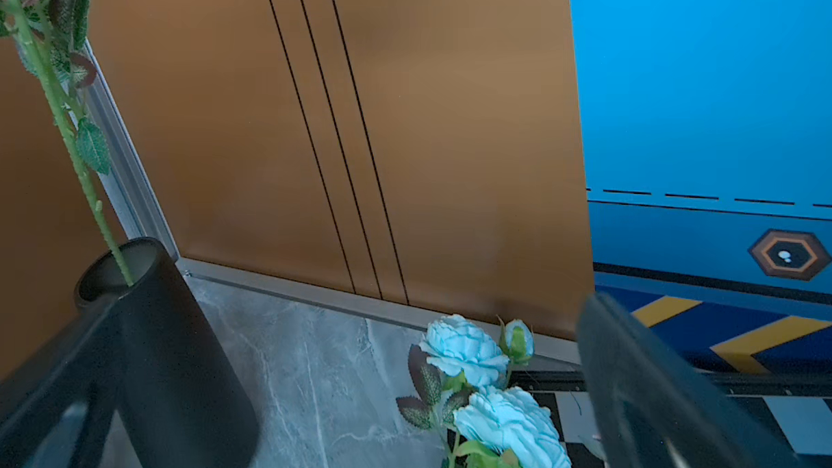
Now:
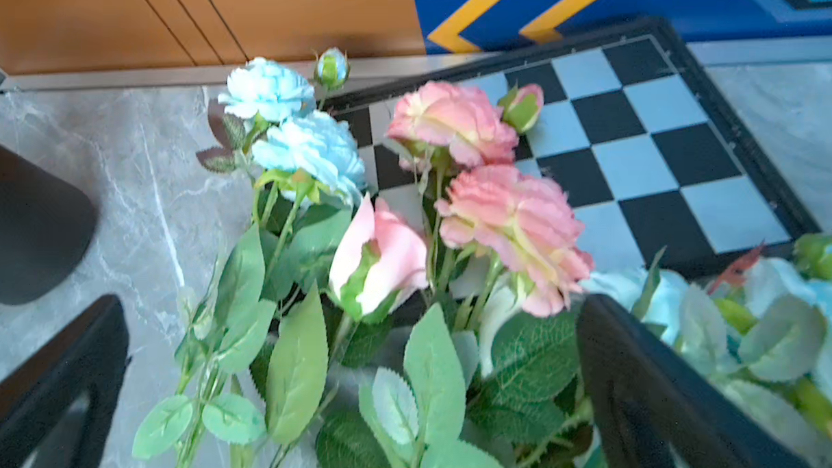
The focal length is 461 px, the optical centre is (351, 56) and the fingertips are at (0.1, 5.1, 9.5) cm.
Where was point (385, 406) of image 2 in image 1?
out of view
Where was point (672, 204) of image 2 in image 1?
out of view
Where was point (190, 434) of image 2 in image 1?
out of view
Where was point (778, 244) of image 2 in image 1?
out of view
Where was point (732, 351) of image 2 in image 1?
out of view
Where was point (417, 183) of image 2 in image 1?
out of view
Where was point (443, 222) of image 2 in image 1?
out of view
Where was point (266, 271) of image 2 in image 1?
out of view
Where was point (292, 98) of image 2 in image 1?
[491, 365]
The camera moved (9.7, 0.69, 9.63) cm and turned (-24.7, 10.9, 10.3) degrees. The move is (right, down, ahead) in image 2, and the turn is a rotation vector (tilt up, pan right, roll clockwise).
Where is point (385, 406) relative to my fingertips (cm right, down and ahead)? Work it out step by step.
In image 1: out of view, so can't triangulate
Depth ~ 21.6 cm
Right of the camera ~ 1.6 cm
Down from the camera ~ 15.3 cm
From the fingertips = (right, down, depth) - fingertips = (1.6, 15.3, 21.6) - (0.1, 5.1, 9.5) = (1.5, 10.2, 12.1) cm
Is that point where the fingertips would close? no
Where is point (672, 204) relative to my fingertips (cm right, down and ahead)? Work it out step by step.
In image 1: out of view, so can't triangulate
Depth ~ 26.6 cm
Right of the camera ~ 18.6 cm
Down from the camera ~ 8.0 cm
From the fingertips = (right, down, depth) - fingertips = (18.6, 8.0, 26.6) - (0.1, 5.1, 9.5) = (18.5, 2.9, 17.1) cm
Is that point where the fingertips would close? no
